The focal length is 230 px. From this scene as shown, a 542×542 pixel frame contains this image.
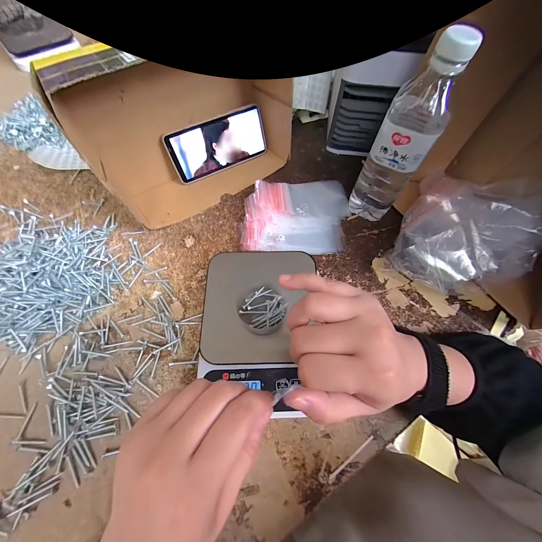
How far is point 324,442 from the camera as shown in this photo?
0.821 ft

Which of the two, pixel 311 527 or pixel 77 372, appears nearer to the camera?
pixel 311 527

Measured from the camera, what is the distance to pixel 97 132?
30.6cm

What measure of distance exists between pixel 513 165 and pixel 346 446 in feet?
1.401

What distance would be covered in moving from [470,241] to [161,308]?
41.9 cm

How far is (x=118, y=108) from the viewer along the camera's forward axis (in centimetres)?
30.4

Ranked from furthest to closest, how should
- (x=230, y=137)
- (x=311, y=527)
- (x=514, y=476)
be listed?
(x=230, y=137) → (x=311, y=527) → (x=514, y=476)

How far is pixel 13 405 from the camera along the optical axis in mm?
262

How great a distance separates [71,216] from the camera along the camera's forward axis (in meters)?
0.376

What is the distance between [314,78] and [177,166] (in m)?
0.305

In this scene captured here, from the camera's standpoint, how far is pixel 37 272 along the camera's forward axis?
304 mm

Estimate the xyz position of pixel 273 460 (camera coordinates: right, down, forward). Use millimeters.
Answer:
(2, 197, 244)

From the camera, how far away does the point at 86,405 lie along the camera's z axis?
10.31 inches

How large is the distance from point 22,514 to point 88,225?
34.0 cm

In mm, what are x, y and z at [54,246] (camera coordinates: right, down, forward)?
(-306, -35, 331)

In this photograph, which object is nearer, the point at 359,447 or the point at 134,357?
the point at 359,447

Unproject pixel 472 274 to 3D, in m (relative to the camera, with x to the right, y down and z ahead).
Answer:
(0.272, 0.005, 0.317)

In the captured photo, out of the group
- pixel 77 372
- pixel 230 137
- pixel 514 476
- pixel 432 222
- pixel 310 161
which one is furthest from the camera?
pixel 310 161

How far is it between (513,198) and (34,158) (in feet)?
2.492

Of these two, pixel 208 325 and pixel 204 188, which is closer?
pixel 208 325

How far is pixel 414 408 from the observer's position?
18.3 centimetres

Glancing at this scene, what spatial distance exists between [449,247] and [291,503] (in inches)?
13.87

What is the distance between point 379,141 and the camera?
27.7 centimetres
